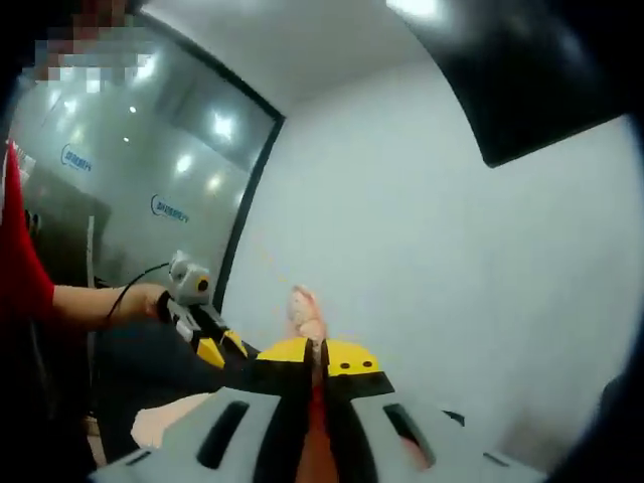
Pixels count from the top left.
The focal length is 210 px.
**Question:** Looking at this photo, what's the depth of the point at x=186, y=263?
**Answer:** About 0.309 meters

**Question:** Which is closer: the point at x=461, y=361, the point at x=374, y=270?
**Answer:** The point at x=461, y=361

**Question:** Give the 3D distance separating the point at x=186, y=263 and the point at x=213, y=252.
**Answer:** About 0.954 meters

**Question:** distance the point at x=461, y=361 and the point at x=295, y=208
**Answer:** About 0.943 meters

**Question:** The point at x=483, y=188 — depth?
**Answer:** About 0.524 meters

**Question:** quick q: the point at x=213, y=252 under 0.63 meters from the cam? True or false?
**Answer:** False

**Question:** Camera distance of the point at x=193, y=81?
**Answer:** About 0.915 meters

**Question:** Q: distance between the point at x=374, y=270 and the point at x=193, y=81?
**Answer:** About 1.563 meters

